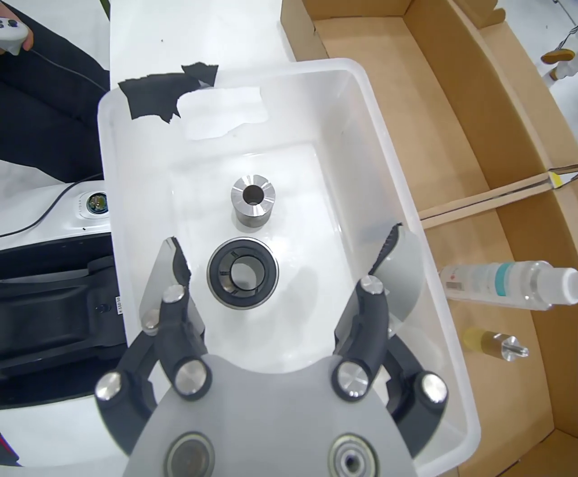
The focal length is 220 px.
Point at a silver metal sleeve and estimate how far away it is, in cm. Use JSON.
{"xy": [253, 199], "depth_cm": 18.8}
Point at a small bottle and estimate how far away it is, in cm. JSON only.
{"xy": [505, 284], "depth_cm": 16.4}
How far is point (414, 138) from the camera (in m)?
0.269
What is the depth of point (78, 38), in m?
0.877
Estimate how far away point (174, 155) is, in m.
0.221
